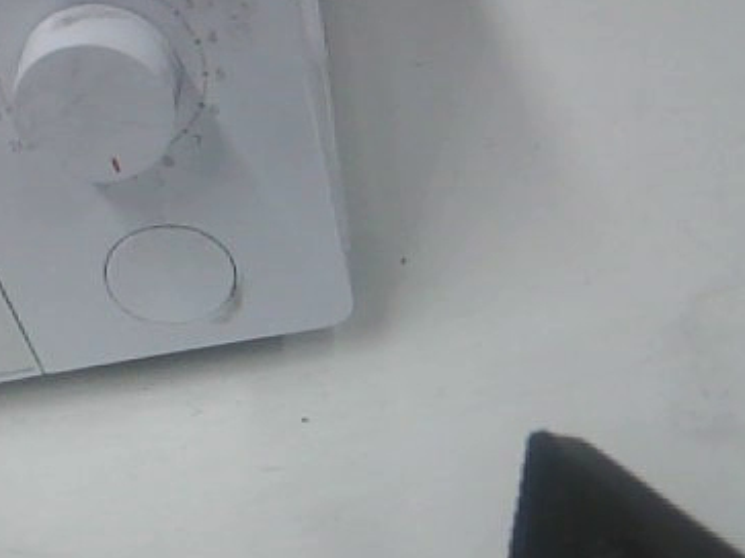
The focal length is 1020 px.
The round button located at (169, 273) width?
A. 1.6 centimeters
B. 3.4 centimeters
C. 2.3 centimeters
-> B.
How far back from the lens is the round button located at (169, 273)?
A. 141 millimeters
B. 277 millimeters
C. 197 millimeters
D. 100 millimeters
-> B.
